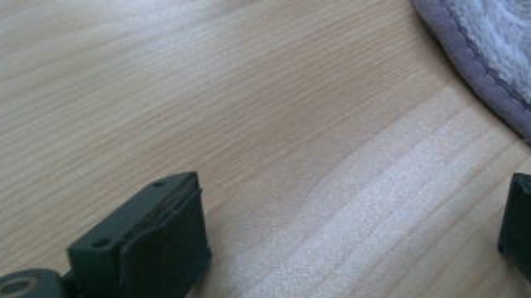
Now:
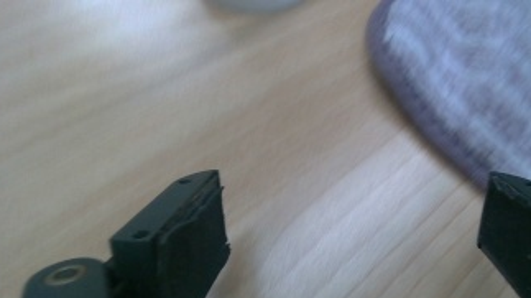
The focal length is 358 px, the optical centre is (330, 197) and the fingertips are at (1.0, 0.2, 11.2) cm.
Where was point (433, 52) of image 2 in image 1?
out of view
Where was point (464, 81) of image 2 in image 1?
[522, 28]
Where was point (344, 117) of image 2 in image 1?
[387, 66]
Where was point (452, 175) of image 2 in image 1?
[506, 130]
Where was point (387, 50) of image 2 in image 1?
out of view
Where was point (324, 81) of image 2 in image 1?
[366, 29]
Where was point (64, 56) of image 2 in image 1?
out of view
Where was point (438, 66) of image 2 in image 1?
[493, 12]
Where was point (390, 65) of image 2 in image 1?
[441, 8]
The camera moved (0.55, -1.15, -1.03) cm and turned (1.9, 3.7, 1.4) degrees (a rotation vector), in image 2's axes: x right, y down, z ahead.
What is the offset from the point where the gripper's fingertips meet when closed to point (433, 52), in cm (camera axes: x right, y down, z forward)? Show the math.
Match in image 1: out of view, so can't triangulate
Depth by eye ≈ 15.7 cm
Right of the camera = (x - centre x) · depth / focal length = (433 - 330) · 15.7 / 358 = 4.5 cm
Down from the camera = (y - centre y) · depth / focal length = (52 - 197) · 15.7 / 358 = -6.4 cm
From the fingertips = (right, down, depth) - fingertips = (4.5, -6.4, 15.7) - (1.0, 0.2, 11.2) = (3.5, -6.6, 4.5) cm
Is that point where the fingertips would close? no
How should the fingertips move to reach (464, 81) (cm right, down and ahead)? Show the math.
Match in image 1: (522, 28)
Lens distortion: small
Without the rotation = (522, 28) rotated by (-1.9, -3.7, -1.4) degrees = (487, 43)
Disparity in y = 43 - 81 = -38 px
Pixels from centre = 43 - 197 = -154 px
Depth = (focal length · move down - pixels from centre · move ahead) / disparity = (358 · (-1.15) - (-154) · (-1.03)) / (-38) = (-411.7 - 158.62) / (-38) = -570.32 / (-38) = 15.0 cm
Right of the camera = (x - centre x) · depth / focal length = (464 - 330) · 15.0 / 358 = 5.6 cm
Down from the camera = (y - centre y) · depth / focal length = (81 - 197) · 15.0 / 358 = -4.9 cm
From the fingertips = (right, down, depth) - fingertips = (5.6, -4.9, 15.0) - (1.0, 0.2, 11.2) = (4.6, -5.1, 3.8) cm
Is that point where the fingertips would close? no
